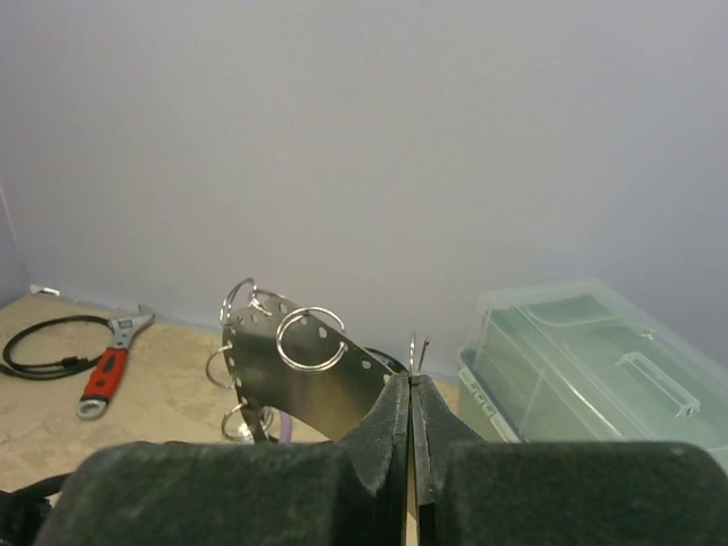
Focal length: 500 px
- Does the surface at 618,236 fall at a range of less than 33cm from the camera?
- No.
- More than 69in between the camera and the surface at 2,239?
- No.
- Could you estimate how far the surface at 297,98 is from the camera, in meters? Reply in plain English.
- The surface at 297,98 has a depth from the camera of 0.672m.
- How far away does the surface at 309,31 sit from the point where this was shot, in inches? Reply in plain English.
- The distance from the camera to the surface at 309,31 is 24.9in.
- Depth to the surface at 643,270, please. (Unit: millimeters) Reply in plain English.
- Along the camera's viewing axis, the surface at 643,270 is 635mm out.
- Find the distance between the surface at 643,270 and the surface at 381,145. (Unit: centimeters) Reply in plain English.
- The actual distance between the surface at 643,270 and the surface at 381,145 is close to 39.4cm.
